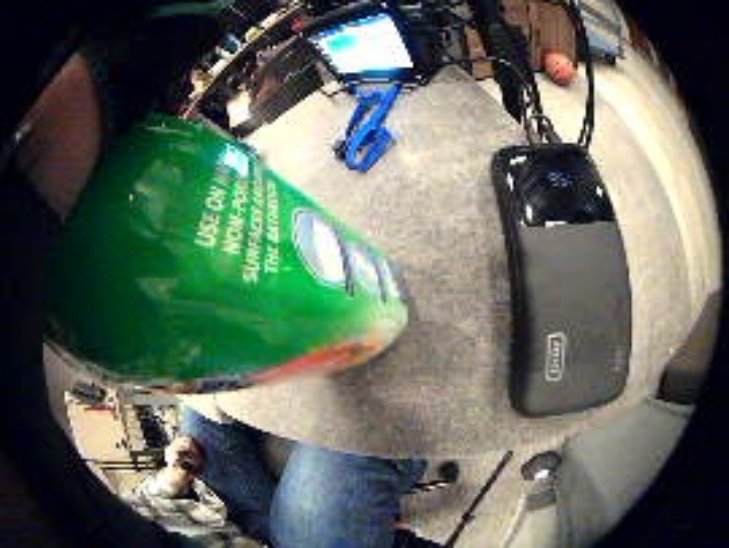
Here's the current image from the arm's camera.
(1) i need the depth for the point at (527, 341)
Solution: approximately 79 mm
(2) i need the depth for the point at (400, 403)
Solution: approximately 119 mm
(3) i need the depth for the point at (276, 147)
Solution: approximately 246 mm
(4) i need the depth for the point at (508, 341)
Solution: approximately 99 mm
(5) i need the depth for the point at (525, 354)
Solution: approximately 80 mm
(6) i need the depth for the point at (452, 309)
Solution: approximately 120 mm
